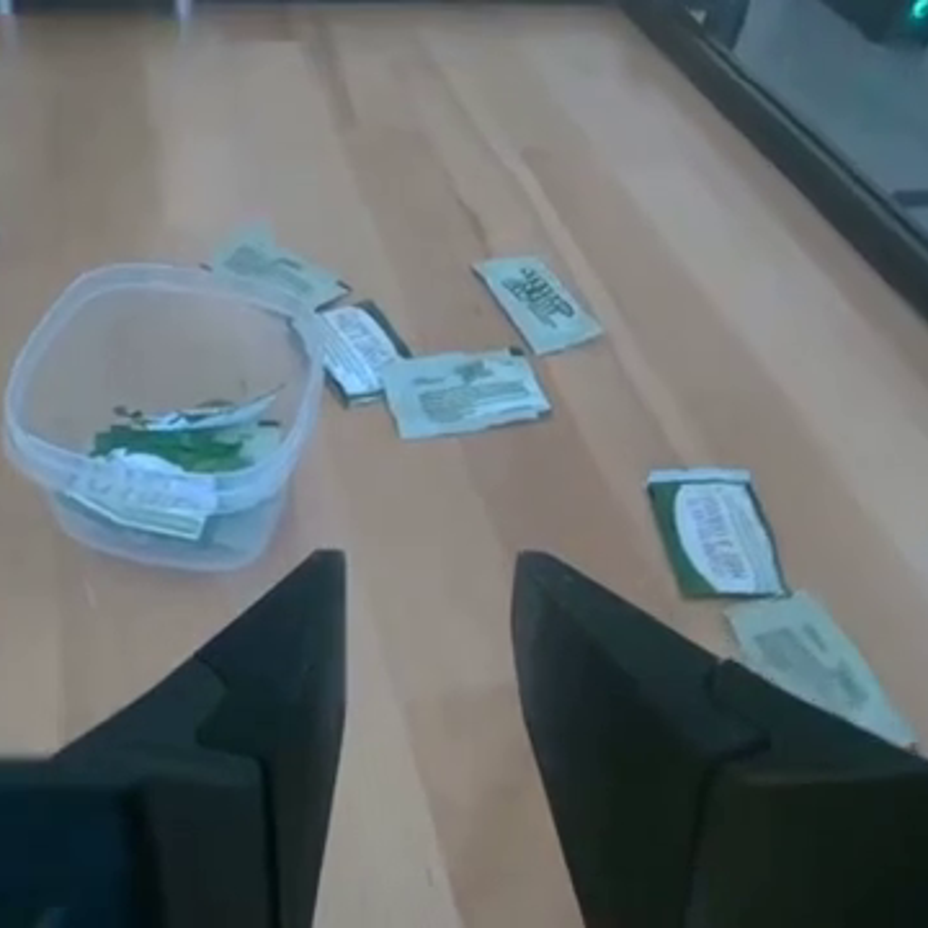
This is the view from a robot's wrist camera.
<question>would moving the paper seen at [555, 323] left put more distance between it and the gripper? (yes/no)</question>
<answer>no</answer>
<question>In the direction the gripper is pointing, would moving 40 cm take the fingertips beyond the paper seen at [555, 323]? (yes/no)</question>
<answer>yes</answer>
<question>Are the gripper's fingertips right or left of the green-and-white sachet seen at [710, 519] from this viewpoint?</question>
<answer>left</answer>
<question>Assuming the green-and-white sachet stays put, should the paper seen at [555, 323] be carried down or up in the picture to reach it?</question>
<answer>down</answer>
